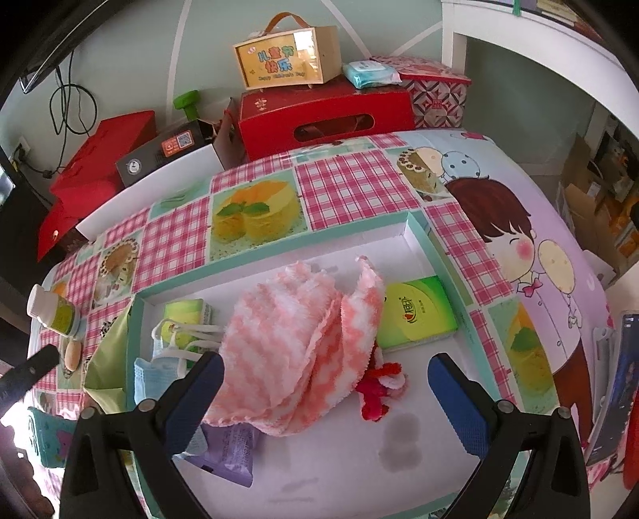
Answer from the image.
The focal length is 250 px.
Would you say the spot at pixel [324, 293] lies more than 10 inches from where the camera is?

No.

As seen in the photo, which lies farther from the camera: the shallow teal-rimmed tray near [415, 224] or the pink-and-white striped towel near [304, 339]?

shallow teal-rimmed tray

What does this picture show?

A cluttered table with a patterned cover holds a tray of soft items and small packets, with boxes stacked behind it and a gripper reaching in.

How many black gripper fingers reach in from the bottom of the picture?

Two

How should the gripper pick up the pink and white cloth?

Pinch a raised fold and lift

